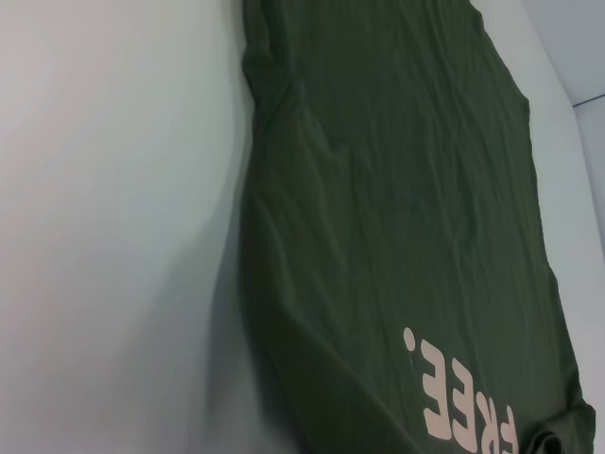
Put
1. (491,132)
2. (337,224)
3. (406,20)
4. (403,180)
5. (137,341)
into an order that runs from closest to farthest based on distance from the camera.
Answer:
(137,341), (337,224), (403,180), (406,20), (491,132)

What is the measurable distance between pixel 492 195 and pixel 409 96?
0.160 metres

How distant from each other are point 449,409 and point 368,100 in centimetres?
19.6

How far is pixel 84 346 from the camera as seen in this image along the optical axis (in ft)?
0.544

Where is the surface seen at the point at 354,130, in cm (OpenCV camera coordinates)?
(3.4, -5.9, 33.8)

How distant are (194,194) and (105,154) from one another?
0.039m

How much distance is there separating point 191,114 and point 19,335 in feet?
0.366

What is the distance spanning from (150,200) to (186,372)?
6.0 cm

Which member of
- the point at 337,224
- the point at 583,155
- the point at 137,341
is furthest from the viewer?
the point at 583,155

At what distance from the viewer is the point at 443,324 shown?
370 millimetres

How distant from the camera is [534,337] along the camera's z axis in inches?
20.75

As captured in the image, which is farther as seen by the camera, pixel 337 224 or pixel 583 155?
pixel 583 155

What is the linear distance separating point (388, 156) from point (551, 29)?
824 mm

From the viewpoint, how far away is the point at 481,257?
46.6cm

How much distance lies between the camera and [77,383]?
0.528ft

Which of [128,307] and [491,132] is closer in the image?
[128,307]

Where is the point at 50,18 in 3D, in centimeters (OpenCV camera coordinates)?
(-7.9, -6.8, 18.7)

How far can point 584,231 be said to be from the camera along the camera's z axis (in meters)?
0.917

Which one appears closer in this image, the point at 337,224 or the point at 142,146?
the point at 142,146

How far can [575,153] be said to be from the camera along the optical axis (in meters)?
1.041

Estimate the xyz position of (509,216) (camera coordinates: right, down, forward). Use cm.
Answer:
(21.0, -1.4, 57.1)

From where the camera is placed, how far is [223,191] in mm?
233

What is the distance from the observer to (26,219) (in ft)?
0.531
